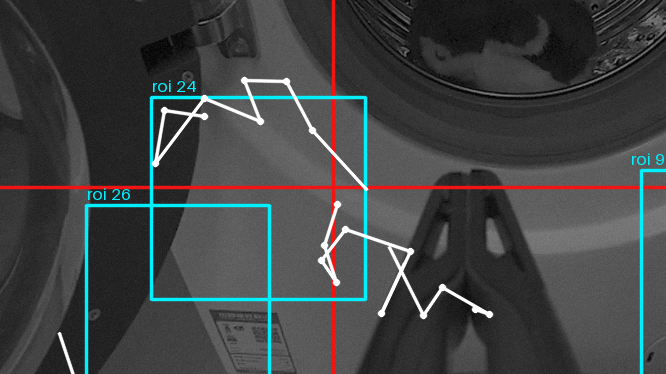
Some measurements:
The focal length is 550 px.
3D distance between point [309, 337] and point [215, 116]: 0.263 m
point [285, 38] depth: 0.396 m
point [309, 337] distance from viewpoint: 0.581 m
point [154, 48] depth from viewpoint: 0.345 m
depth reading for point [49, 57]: 0.299 m
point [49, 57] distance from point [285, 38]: 0.147 m
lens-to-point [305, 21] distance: 0.381 m
